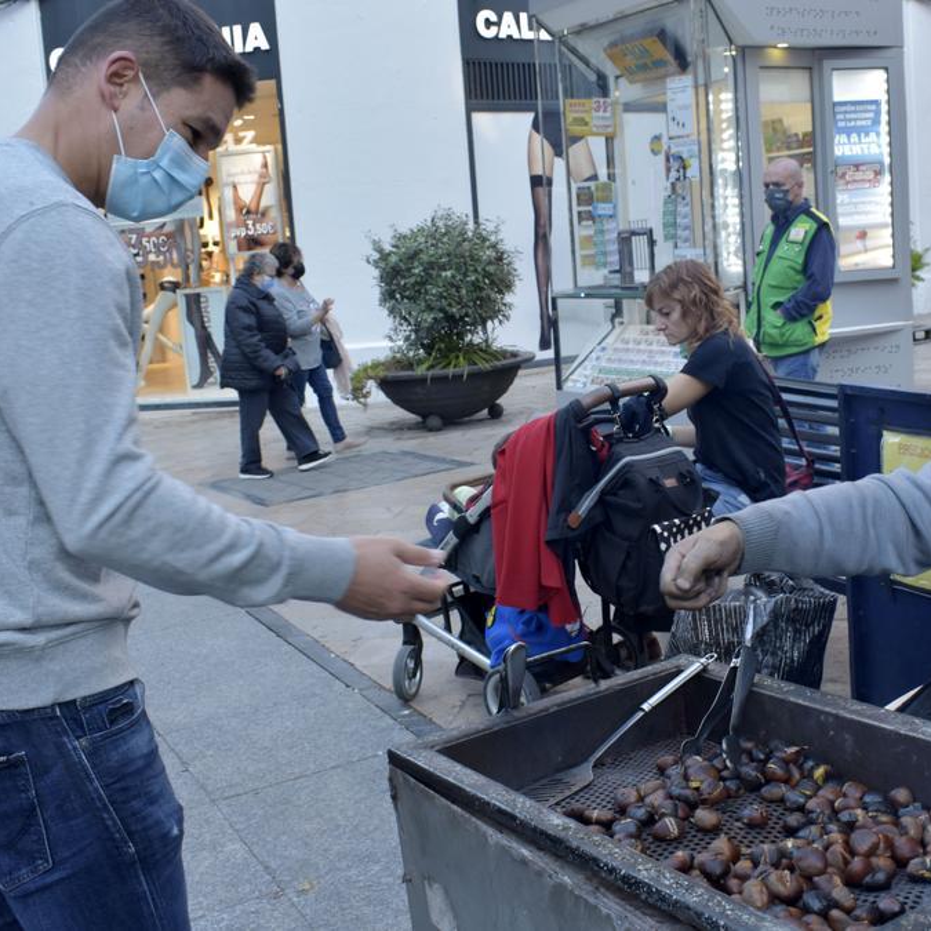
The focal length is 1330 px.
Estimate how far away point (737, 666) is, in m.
2.41
